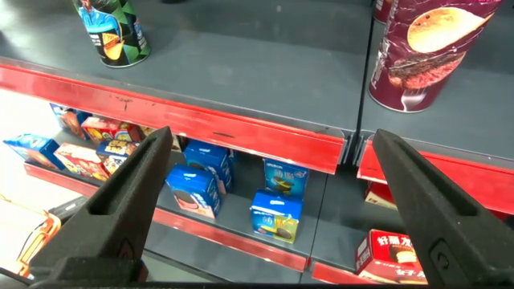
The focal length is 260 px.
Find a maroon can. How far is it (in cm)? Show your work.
Location: (434, 28)
Opposite edges: (389, 18), (459, 64)
Size in pixels = √((459 - 389)² + (64 - 18)²) = 84 px
True size ≈ 7.2 cm
Distance from the camera = focal length × true size / size in pixels = 260 × 7.2 / 84 = 22.3 cm
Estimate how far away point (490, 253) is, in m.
0.065
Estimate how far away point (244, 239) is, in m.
0.612
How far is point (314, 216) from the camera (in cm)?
63.0
